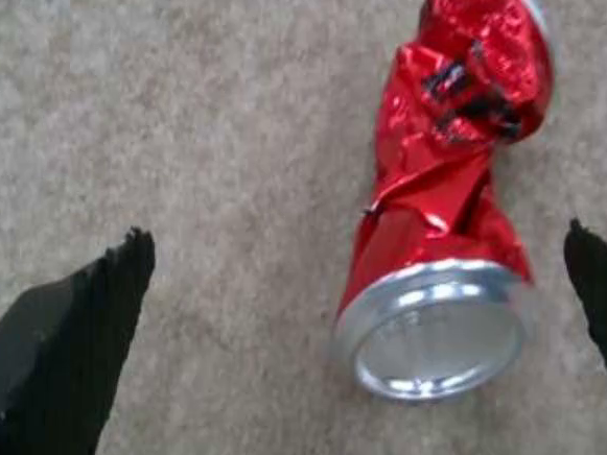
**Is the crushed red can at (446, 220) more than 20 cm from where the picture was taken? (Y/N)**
N

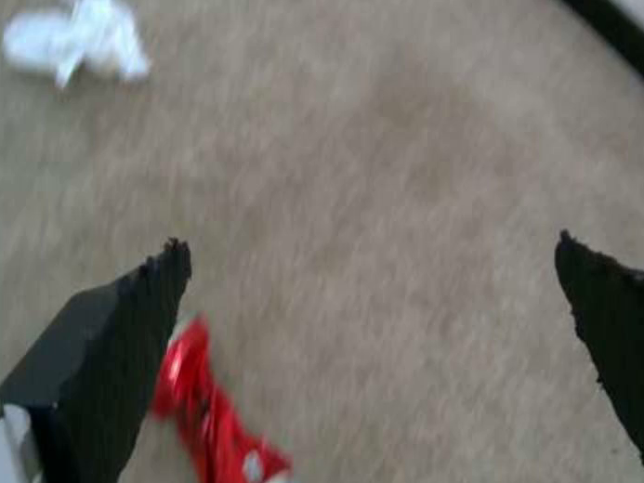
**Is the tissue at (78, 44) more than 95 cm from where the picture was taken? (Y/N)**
N

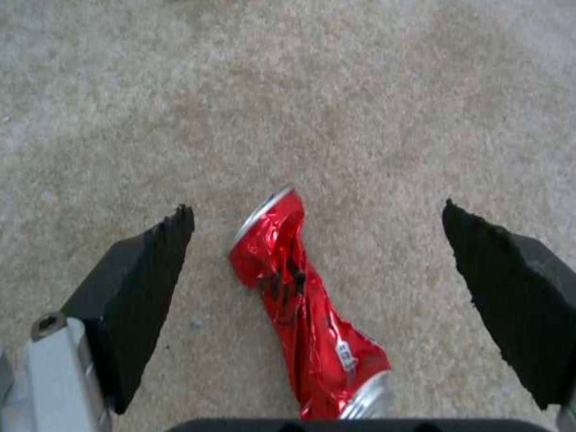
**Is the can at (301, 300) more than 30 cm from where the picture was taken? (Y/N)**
N

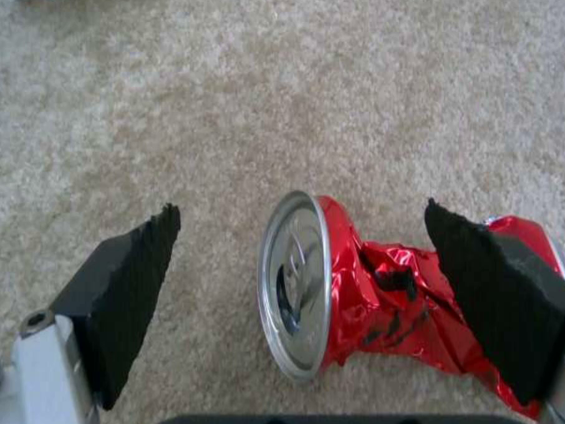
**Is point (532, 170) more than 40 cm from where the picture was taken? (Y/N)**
N

